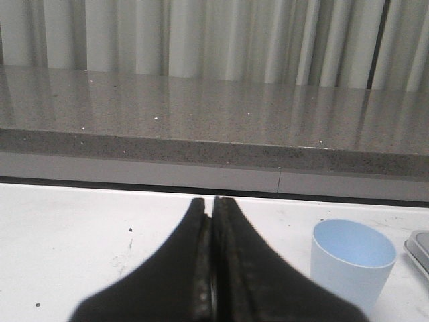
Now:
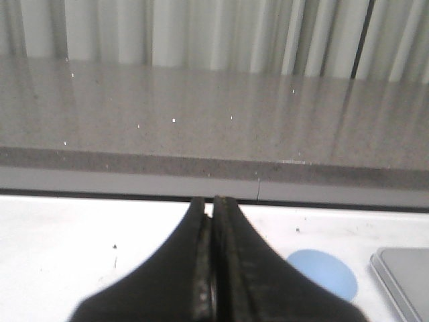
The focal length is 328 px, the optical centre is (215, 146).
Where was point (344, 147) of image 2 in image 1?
[368, 138]
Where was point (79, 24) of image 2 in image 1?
[99, 36]
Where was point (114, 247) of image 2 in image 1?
[130, 230]
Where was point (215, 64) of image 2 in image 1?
[230, 74]
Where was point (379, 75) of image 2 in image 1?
[395, 86]
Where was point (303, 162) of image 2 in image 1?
[326, 148]
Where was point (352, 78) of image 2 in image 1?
[368, 89]
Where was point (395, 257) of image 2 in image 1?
out of view
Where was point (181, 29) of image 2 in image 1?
[197, 41]
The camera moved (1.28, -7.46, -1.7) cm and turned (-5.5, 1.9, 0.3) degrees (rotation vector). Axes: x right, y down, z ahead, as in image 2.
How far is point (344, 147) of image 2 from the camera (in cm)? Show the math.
Same point in image 1: (368, 138)
Lens distortion: small
With the camera's turn undone = (368, 138) rotated by (5.5, -1.9, -0.3) degrees = (356, 106)
Parallax in y = 106 − 147 = -41 px
Pixels from centre = 106 − 146 = -40 px
Depth = (focal length × move down − pixels from centre × move ahead) / parallax = (328 × (-7.46) − (-40) × (-1.7)) / (-41) = (-2446.88 − 68) / (-41) = -2514.88 / (-41) = 61.3 cm
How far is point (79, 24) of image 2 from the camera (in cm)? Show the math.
Same point in image 1: (99, 36)
Lens distortion: small
With the camera's turn undone = (99, 36) rotated by (5.5, -1.9, -0.3) degrees = (81, -1)
Parallax in y = -1 − 24 = -25 px
Pixels from centre = -1 − 146 = -147 px
Depth = (focal length × move down − pixels from centre × move ahead) / parallax = (328 × (-7.46) − (-147) × (-1.7)) / (-25) = (-2446.88 − 249.9) / (-25) = -2696.78 / (-25) = 107.9 cm
